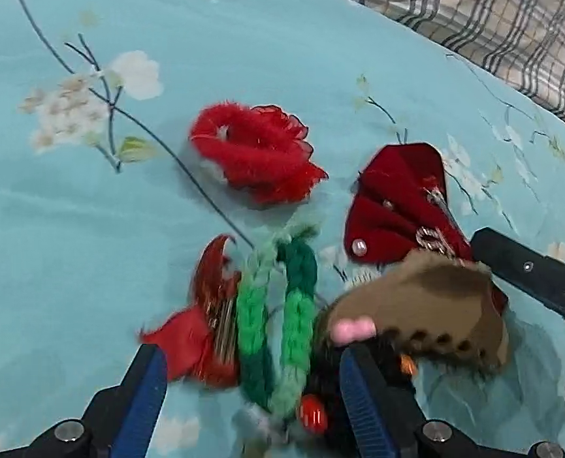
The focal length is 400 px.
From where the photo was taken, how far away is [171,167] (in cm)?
19.6

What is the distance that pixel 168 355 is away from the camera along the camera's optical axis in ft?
0.515

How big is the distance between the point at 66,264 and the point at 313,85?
0.178 metres

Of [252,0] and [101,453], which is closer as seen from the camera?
[101,453]

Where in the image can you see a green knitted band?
(278, 331)

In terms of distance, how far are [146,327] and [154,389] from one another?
0.068 meters

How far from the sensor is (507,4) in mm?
380

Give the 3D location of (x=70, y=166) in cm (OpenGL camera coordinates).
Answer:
(-9.9, 3.1, -17.0)

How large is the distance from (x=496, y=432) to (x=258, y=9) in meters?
0.310

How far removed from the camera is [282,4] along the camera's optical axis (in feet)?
0.865

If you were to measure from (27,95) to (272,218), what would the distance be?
5.58 inches

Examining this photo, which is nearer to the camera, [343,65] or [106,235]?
[106,235]

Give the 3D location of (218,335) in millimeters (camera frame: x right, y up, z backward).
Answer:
(-26, -44, -162)

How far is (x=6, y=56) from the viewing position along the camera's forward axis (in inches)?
6.23

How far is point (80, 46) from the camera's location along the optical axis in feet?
0.595

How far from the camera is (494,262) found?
7.46 inches

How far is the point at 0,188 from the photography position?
0.488 ft

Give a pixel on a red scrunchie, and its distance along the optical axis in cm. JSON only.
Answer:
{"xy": [255, 162], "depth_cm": 18.3}

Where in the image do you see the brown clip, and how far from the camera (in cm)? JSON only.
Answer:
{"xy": [435, 318], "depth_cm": 18.2}

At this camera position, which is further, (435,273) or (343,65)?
(343,65)
